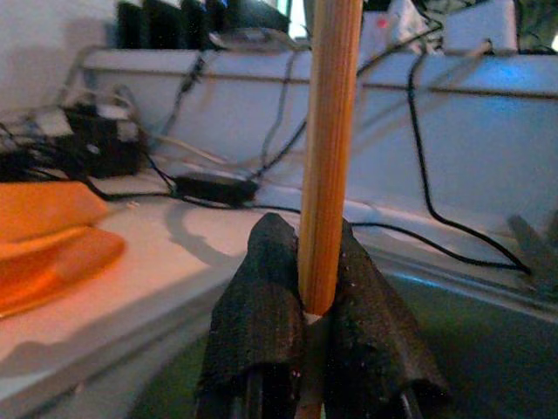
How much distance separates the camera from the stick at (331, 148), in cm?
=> Approximately 6.3 centimeters
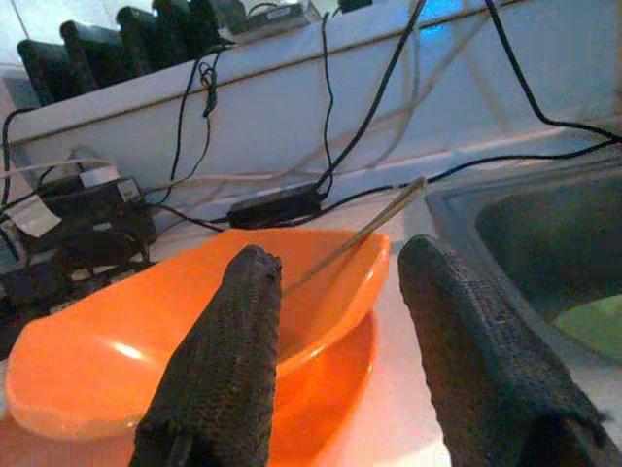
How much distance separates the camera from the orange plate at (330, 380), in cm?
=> Approximately 20.0 centimeters
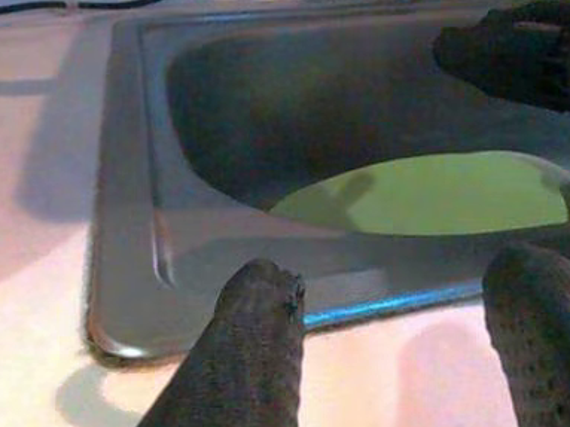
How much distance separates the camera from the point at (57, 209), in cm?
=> Approximately 24.7 centimeters
